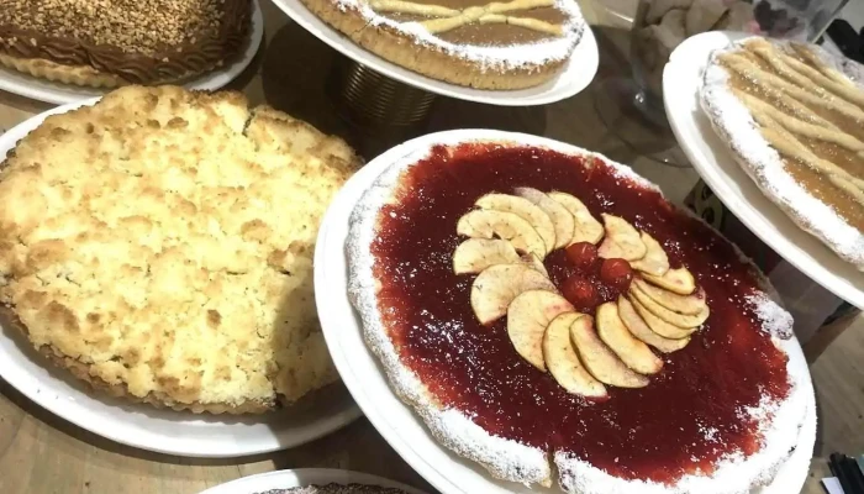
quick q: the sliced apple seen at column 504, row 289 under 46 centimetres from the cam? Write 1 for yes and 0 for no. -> 0
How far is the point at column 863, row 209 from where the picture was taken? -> 73.0 centimetres
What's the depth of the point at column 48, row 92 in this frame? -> 87.0 centimetres
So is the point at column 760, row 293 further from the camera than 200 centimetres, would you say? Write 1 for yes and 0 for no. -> 0
